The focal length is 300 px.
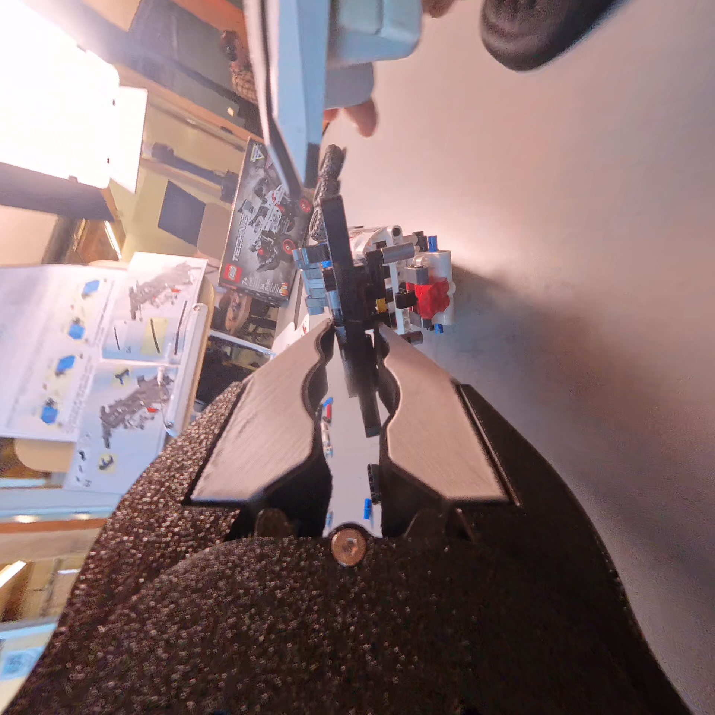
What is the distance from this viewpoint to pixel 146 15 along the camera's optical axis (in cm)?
297.7

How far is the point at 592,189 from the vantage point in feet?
0.47

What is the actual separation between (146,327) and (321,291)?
47.3cm

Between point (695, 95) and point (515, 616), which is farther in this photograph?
point (695, 95)

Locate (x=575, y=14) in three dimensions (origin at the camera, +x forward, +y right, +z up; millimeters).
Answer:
(156, 114, 179)

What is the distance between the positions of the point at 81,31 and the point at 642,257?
2.812 feet

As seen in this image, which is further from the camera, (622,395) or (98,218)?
(98,218)

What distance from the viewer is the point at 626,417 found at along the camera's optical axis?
0.11 metres

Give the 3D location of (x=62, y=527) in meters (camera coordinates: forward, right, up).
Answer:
(1.889, -1.860, -1.073)

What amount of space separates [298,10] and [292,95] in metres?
0.02

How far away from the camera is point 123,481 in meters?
0.43

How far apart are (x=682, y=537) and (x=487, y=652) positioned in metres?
0.10

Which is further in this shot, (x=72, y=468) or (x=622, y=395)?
(x=72, y=468)

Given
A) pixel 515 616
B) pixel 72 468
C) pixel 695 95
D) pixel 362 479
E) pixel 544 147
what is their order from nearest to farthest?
1. pixel 515 616
2. pixel 695 95
3. pixel 544 147
4. pixel 362 479
5. pixel 72 468

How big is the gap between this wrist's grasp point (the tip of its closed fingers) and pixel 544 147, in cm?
14.9

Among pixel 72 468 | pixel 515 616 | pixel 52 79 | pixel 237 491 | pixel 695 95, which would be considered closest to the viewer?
pixel 515 616

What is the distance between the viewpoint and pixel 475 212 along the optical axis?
207mm

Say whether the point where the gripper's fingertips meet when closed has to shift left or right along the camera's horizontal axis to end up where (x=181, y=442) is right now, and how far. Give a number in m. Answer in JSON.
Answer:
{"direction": "left", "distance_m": 0.044}

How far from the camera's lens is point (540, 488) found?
0.07 metres

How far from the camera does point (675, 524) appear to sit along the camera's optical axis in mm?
98

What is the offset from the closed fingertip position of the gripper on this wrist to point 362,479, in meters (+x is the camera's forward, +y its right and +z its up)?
(0.114, 0.004, -0.122)

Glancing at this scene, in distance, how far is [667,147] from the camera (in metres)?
0.12

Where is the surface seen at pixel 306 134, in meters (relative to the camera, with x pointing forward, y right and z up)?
(0.115, -0.020, 0.086)

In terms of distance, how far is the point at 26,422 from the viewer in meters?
0.45

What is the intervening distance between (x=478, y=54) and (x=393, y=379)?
11.65 inches

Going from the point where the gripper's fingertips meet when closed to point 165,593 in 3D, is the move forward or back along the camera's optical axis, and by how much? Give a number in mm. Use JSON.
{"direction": "back", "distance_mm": 106}

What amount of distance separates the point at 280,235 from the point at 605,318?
58.5 centimetres
